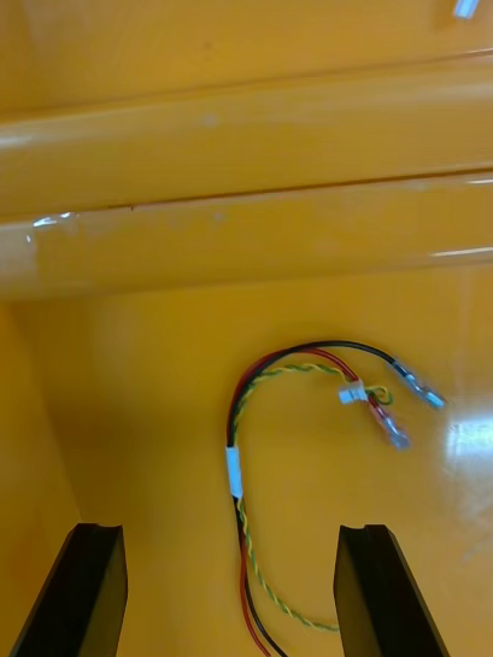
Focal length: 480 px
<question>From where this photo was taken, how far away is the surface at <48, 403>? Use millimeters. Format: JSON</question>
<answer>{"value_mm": 171}</answer>
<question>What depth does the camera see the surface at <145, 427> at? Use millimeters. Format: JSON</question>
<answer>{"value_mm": 175}</answer>
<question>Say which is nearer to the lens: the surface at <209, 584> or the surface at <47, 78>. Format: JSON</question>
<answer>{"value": "surface at <47, 78>"}</answer>
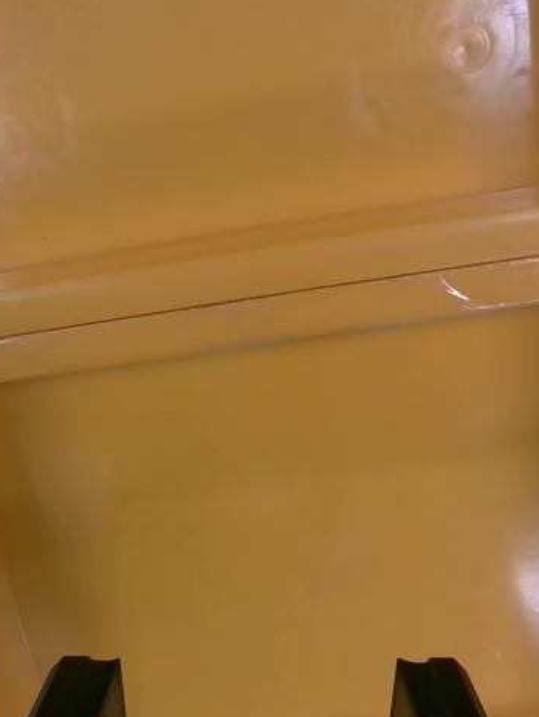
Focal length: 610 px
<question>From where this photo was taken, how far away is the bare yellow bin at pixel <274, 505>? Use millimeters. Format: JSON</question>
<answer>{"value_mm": 287}</answer>
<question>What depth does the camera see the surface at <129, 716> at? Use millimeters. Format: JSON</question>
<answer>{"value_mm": 319}</answer>
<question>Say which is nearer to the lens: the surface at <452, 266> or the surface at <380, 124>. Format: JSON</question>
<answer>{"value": "surface at <452, 266>"}</answer>
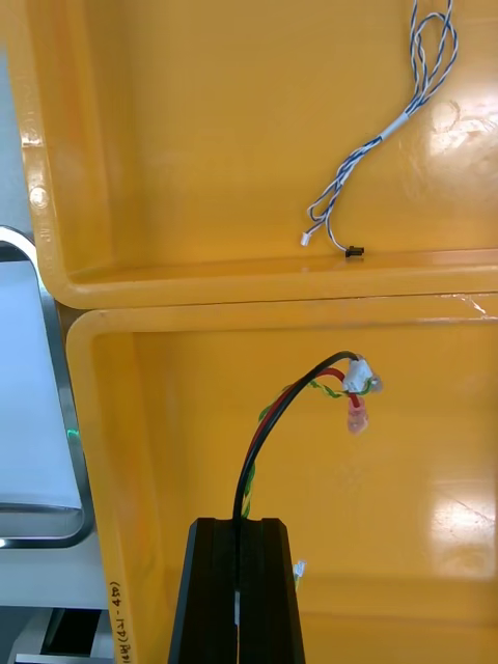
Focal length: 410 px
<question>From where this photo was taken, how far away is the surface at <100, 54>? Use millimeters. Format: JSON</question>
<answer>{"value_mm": 269}</answer>
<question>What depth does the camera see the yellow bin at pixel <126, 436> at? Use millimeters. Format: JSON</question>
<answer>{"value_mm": 293}</answer>
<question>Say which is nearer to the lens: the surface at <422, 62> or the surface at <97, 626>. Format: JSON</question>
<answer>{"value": "surface at <422, 62>"}</answer>
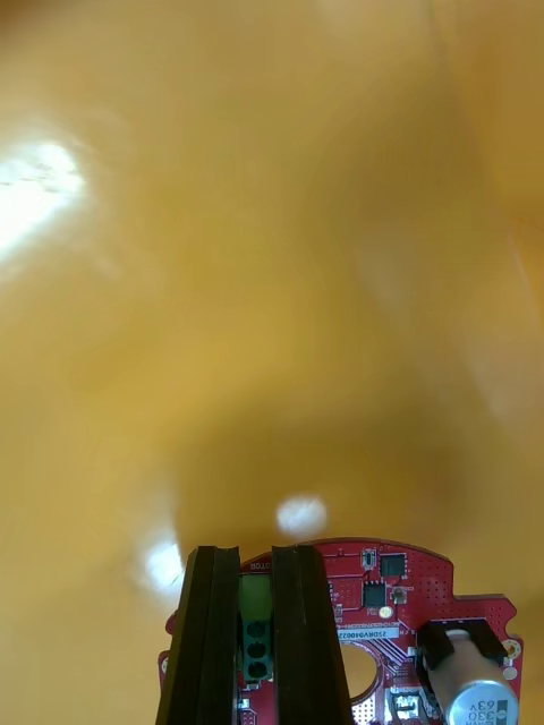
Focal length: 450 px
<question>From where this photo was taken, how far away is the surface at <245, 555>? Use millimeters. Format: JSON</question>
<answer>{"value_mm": 131}</answer>
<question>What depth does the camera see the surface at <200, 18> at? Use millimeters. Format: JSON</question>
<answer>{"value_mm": 85}</answer>
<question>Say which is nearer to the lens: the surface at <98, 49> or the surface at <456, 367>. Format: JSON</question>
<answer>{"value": "surface at <98, 49>"}</answer>
